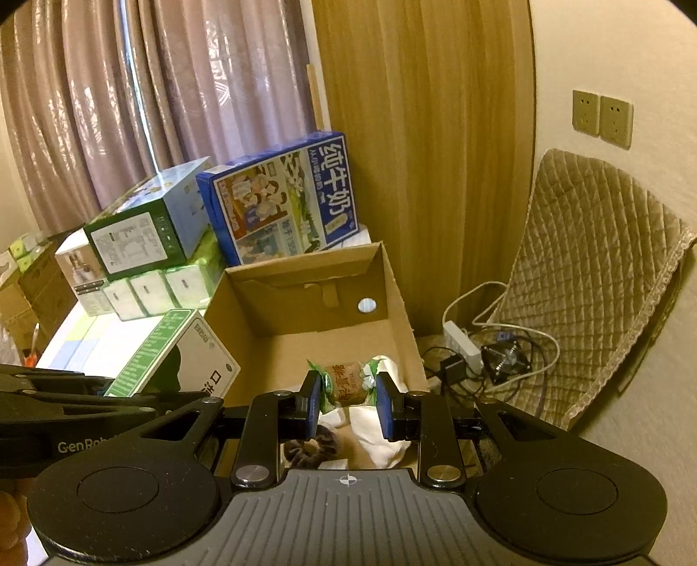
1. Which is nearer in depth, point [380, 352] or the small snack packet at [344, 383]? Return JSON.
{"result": "small snack packet at [344, 383]"}
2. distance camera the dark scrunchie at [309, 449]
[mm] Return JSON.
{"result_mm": 283}
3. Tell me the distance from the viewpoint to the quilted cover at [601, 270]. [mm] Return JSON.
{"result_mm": 464}
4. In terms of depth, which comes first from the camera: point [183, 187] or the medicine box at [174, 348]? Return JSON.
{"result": "medicine box at [174, 348]"}
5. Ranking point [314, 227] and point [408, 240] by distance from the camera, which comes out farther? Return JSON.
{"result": "point [408, 240]"}
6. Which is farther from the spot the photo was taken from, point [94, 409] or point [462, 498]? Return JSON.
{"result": "point [94, 409]"}
